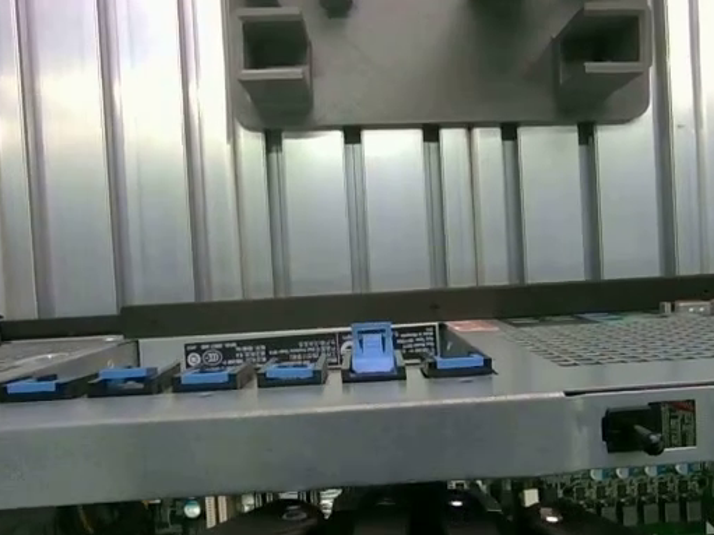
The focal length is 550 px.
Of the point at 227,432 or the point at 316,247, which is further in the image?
the point at 316,247

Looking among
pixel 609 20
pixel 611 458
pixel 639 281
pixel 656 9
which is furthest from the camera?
pixel 656 9

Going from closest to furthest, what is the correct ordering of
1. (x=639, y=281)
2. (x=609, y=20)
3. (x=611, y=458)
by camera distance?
(x=611, y=458), (x=609, y=20), (x=639, y=281)

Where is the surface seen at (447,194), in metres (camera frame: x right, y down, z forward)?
(0.046, -0.037, 0.279)

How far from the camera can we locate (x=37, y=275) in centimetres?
27.7

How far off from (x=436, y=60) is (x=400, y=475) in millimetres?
223

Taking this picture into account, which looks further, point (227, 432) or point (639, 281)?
point (639, 281)

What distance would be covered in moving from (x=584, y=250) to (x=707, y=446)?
0.592 feet

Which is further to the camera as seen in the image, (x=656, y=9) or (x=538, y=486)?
(x=656, y=9)

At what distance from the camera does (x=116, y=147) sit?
0.28m

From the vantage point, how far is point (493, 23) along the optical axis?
274mm

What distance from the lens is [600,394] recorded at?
0.11 m

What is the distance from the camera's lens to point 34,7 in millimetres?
279

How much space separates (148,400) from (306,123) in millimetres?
183

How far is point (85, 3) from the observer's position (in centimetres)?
28.0

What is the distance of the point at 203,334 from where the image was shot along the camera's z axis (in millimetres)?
263

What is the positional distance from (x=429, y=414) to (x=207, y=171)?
0.21 m

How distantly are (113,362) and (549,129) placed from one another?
233 millimetres

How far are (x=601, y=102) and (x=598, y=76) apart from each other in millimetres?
39

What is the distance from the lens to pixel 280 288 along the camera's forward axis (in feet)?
0.91

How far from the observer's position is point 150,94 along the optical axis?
0.918 ft

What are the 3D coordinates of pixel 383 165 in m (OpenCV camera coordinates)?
(0.014, -0.051, 0.280)

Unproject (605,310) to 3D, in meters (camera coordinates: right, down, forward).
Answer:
(0.119, 0.021, 0.257)
